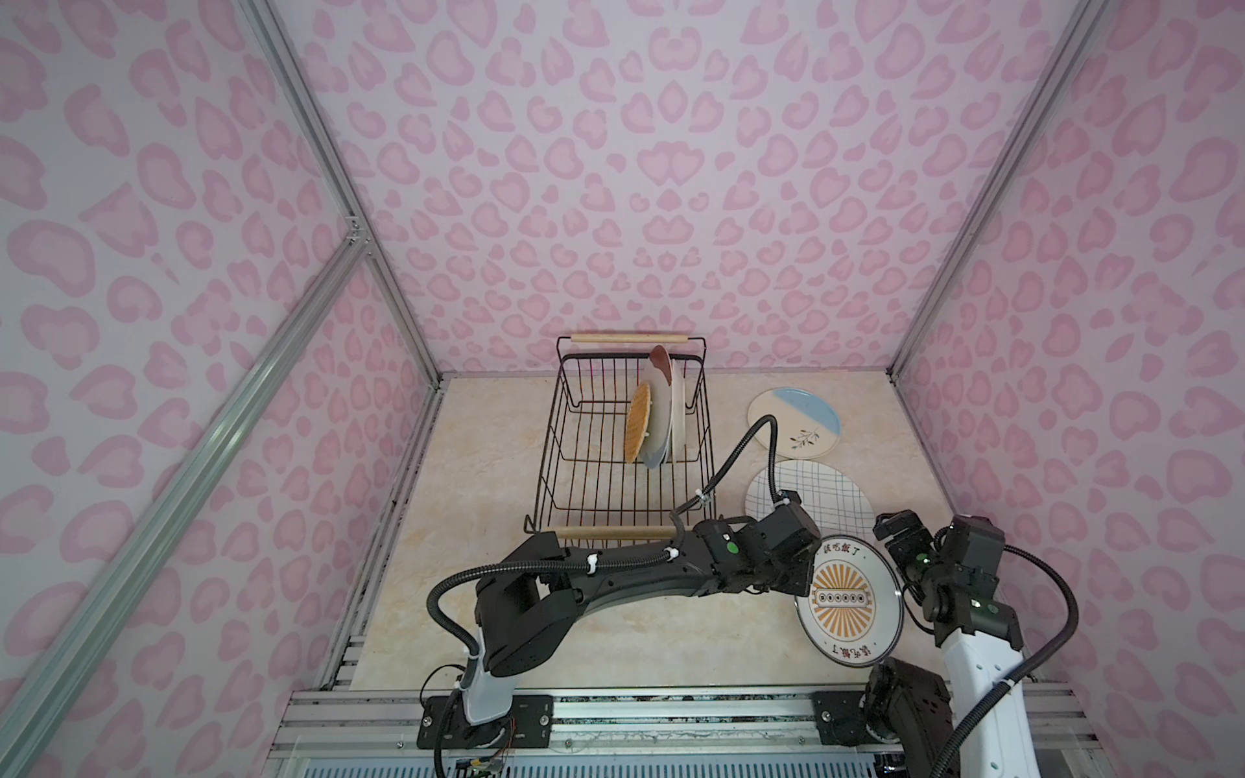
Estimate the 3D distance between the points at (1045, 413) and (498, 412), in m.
1.085
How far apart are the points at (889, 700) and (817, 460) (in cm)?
49.3
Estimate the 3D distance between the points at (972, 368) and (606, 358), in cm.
76.5
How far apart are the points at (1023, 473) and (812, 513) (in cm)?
37.3
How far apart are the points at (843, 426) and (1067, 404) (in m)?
0.399
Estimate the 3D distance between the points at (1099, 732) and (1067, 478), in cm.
37.8
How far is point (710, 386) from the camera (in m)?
1.208
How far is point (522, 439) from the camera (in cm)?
109.8
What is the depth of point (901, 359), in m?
1.216
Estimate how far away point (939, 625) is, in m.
0.575
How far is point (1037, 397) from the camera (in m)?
0.848
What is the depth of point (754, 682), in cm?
78.8
